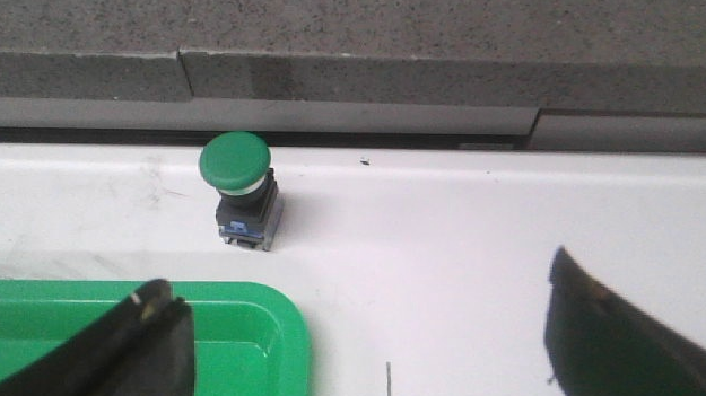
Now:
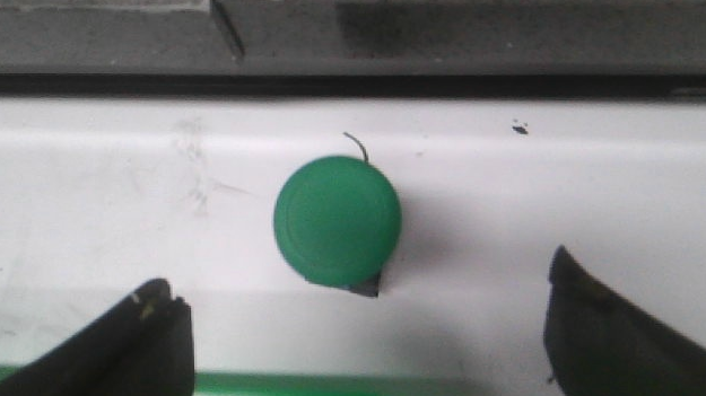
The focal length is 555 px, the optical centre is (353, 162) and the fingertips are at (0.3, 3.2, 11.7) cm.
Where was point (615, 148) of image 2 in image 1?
[423, 173]
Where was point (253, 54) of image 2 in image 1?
[198, 94]
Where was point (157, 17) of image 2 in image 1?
[148, 61]
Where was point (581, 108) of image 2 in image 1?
[403, 152]
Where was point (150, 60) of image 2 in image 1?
[138, 95]
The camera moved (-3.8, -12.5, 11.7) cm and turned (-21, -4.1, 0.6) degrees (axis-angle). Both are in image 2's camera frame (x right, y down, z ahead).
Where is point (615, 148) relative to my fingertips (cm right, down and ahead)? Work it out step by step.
Match in image 1: (423, 173)
Lens distortion: small
Without the rotation = (423, 173) rotated by (21, 4.1, -0.6) degrees = (469, -41)
Disparity in y = -41 - 148 = -189 px
Pixels from centre = -41 - 162 = -203 px
Depth = (focal length · move down - pixels from centre · move ahead) / disparity = (555 · (-12.5) - (-203) · 11.7) / (-189) = (-6937.5 - (-2375.1)) / (-189) = -4562.4 / (-189) = 24.1 cm
Right of the camera = (x - centre x) · depth / focal length = (615 - 353) · 24.1 / 555 = 11.4 cm
Down from the camera = (y - centre y) · depth / focal length = (148 - 162) · 24.1 / 555 = -0.6 cm
Offset = (right, down, depth) - fingertips = (11.4, -0.6, 24.1) - (0.3, 3.2, 11.7) = (11.1, -3.8, 12.4) cm
Is that point where the fingertips would close? no
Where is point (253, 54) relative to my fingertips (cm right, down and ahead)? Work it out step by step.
Match in image 1: (198, 94)
Lens distortion: small
Without the rotation = (198, 94) rotated by (21, 4.1, -0.6) degrees = (222, -128)
Disparity in y = -128 - 54 = -182 px
Pixels from centre = -128 - 162 = -290 px
Depth = (focal length · move down - pixels from centre · move ahead) / disparity = (555 · (-12.5) - (-290) · 11.7) / (-182) = (-6937.5 - (-3393)) / (-182) = -3544.5 / (-182) = 19.5 cm
Right of the camera = (x - centre x) · depth / focal length = (253 - 353) · 19.5 / 555 = -3.5 cm
Down from the camera = (y - centre y) · depth / focal length = (54 - 162) · 19.5 / 555 = -3.8 cm
Offset = (right, down, depth) - fingertips = (-3.5, -3.8, 19.5) - (0.3, 3.2, 11.7) = (-3.8, -7.0, 7.8) cm
Is that point where the fingertips would close? no
